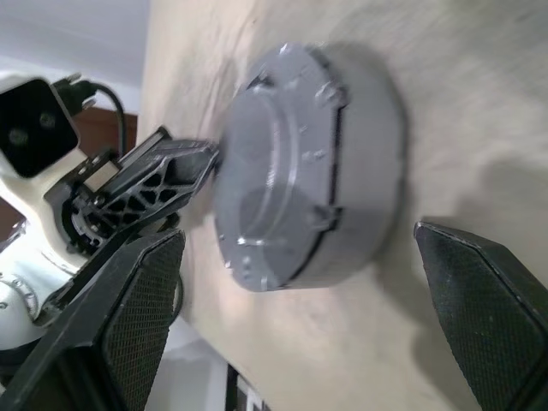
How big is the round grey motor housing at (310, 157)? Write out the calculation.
Physical size ≈ 7.3 cm
Opposite edges: (300, 287), (319, 49)
Size in pixels = √((319 - 300)² + (287 - 49)²) = 239 px
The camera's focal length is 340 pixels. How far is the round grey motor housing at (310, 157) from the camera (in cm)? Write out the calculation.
Distance = focal length × physical size / size in pixels = 340 × 7.3 / 239 = 10.4 cm
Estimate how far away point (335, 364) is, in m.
0.124
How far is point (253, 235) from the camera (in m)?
0.120
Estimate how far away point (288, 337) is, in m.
0.151
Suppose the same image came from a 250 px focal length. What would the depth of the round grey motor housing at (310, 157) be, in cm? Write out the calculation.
Distance = focal length × physical size / size in pixels = 250 × 7.3 / 239 = 7.6 cm
